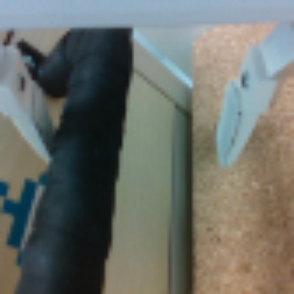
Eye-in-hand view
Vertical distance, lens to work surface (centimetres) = 22.6
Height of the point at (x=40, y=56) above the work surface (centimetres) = 15.6
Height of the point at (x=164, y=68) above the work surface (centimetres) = 2.7
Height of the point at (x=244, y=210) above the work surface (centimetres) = 0.0
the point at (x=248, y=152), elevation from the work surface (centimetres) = 0.0
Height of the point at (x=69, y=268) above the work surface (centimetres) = 15.0
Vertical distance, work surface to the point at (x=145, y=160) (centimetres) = 4.2
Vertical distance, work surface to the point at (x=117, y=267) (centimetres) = 5.7
